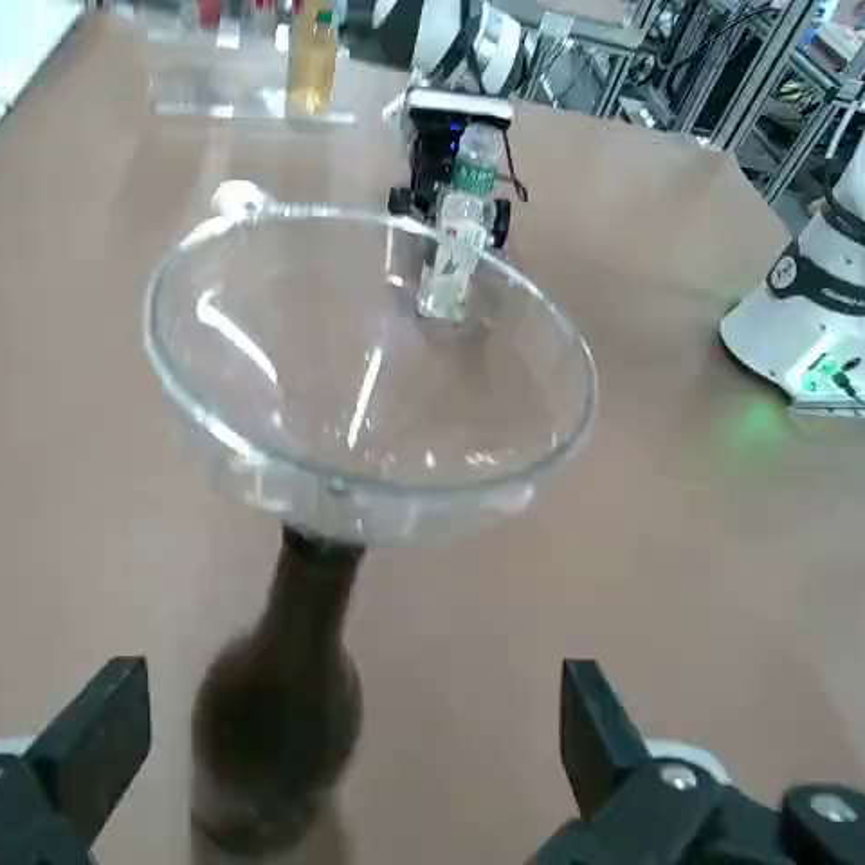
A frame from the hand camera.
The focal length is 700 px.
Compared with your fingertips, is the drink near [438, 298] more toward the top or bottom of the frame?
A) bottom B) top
B
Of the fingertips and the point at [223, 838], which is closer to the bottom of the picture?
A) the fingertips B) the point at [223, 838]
B
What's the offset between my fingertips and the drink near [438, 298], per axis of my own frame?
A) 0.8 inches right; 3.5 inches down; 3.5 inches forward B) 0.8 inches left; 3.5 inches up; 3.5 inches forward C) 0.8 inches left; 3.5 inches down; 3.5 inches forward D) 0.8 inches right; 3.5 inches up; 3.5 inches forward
D
